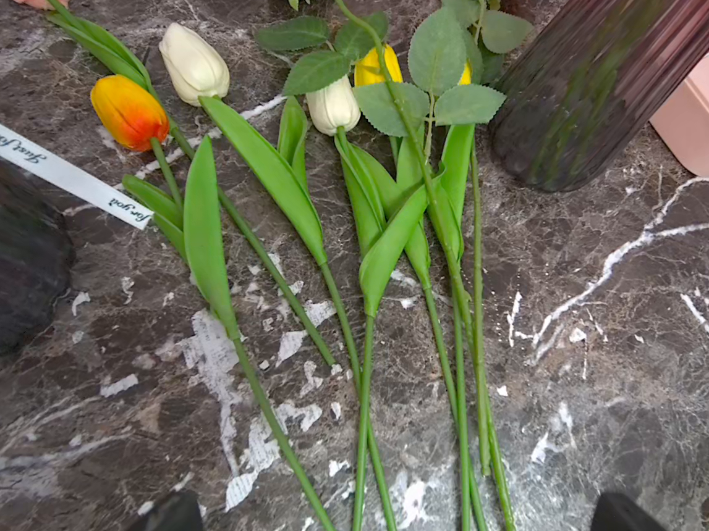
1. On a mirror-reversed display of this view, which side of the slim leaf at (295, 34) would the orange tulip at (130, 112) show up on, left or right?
right
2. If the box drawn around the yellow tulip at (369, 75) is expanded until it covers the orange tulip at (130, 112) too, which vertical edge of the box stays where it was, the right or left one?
right
